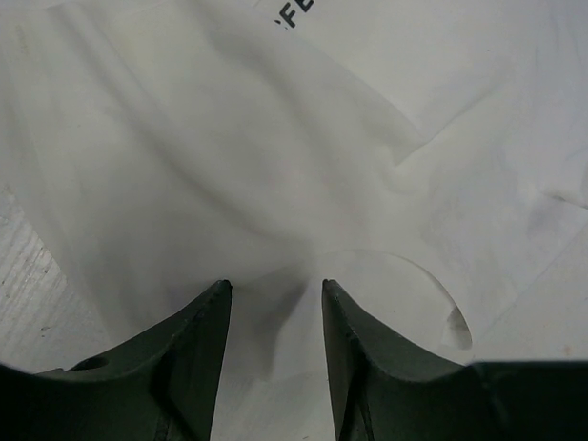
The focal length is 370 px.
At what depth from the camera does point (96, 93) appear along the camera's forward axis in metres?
0.122

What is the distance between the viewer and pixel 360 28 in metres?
0.147

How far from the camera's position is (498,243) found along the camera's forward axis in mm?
197

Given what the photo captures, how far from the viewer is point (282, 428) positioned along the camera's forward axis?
0.572 ft

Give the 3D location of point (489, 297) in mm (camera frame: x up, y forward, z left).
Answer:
(-43, 204, -109)

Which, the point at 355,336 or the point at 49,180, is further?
the point at 49,180

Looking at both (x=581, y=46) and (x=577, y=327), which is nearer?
(x=581, y=46)

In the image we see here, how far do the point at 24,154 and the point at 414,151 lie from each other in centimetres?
14.9

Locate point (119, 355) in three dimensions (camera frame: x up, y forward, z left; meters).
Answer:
(-0.028, 0.076, 0.036)

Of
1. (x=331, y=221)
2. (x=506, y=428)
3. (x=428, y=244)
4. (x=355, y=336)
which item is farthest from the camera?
(x=428, y=244)

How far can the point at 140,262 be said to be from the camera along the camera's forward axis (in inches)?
5.42

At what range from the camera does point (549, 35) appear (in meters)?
0.178

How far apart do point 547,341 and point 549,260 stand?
0.186 feet

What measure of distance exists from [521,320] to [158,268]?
0.206 metres

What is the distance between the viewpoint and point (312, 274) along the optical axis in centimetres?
16.3

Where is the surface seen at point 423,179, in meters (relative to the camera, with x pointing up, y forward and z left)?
(0.019, 0.172, -0.060)

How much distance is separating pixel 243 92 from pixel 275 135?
0.78 inches

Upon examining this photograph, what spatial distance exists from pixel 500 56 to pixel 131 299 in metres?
0.193

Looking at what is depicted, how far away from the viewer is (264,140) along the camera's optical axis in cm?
14.4

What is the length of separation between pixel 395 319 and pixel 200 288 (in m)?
0.098

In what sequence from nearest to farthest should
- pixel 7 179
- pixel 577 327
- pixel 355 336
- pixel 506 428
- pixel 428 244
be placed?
pixel 506 428 < pixel 355 336 < pixel 7 179 < pixel 428 244 < pixel 577 327

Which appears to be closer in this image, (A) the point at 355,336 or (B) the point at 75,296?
(A) the point at 355,336

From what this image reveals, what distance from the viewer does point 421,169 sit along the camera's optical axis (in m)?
0.170
